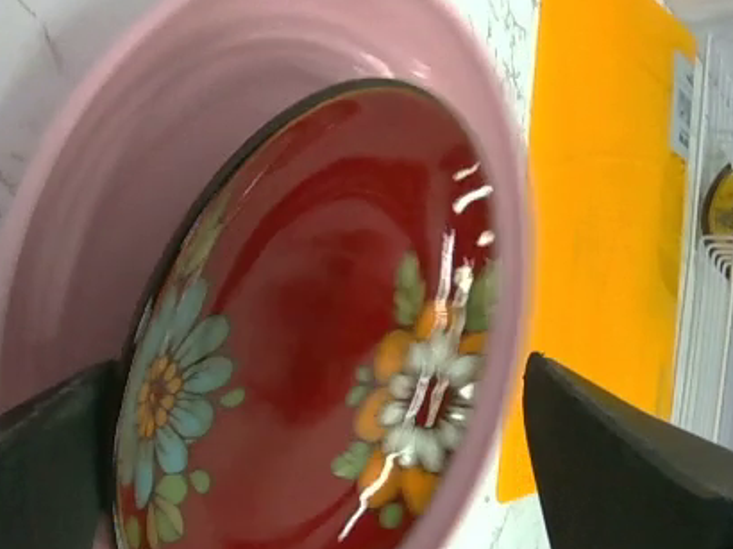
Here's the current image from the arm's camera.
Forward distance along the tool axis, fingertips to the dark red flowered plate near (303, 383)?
25 millimeters
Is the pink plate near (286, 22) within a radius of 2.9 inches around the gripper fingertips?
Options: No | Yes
No
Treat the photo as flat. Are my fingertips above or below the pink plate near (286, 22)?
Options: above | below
below
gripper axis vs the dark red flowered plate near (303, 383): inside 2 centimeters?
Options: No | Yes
No
